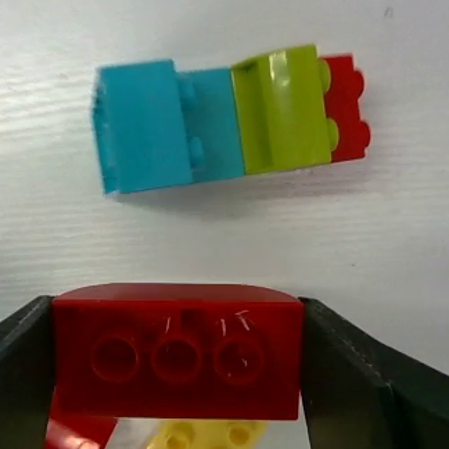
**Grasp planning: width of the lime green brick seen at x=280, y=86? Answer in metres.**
0.023m

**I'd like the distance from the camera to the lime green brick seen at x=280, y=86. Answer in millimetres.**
142mm

